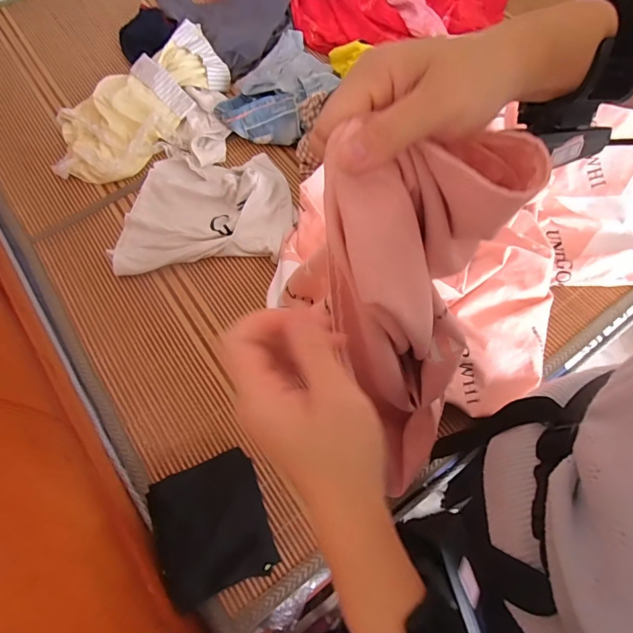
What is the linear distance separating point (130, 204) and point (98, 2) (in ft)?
2.747

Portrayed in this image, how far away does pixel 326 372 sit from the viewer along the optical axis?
0.678 feet

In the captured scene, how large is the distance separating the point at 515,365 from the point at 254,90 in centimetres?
88.8

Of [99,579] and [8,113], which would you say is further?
[8,113]

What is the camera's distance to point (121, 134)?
3.364 ft

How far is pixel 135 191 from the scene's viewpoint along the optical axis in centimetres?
100.2

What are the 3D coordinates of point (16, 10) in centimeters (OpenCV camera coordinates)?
(-94.5, -96.3, 132.7)

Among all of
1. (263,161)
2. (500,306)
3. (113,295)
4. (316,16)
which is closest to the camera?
(500,306)

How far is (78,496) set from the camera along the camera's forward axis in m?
0.533

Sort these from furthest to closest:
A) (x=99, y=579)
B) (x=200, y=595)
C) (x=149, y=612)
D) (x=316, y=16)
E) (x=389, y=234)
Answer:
(x=316, y=16)
(x=200, y=595)
(x=149, y=612)
(x=99, y=579)
(x=389, y=234)

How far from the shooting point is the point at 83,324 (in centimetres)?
83.9

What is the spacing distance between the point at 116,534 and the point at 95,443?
0.199m

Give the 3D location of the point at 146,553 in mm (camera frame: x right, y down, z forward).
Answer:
(-248, 347, 616)

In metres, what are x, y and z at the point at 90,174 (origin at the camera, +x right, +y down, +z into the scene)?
(-0.538, -0.338, 1.002)

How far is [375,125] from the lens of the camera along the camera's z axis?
0.193 metres

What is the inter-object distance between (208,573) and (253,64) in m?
1.202

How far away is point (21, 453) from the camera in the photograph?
18.95 inches

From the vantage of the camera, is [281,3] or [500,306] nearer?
[500,306]

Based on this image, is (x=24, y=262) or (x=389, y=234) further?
(x=24, y=262)

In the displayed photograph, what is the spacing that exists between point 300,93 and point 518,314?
0.739 m

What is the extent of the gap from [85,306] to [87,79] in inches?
29.57

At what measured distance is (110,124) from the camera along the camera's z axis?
102.2cm

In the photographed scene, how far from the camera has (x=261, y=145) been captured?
3.460 feet
